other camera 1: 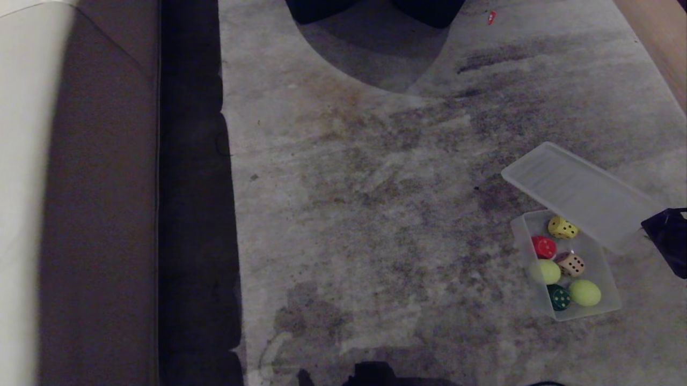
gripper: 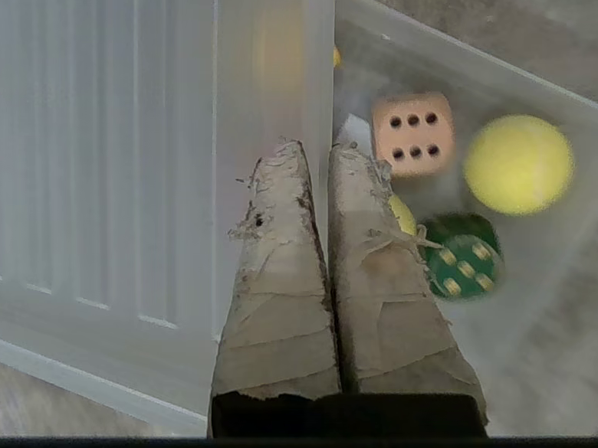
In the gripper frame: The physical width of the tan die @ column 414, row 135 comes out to 2.0 inches.
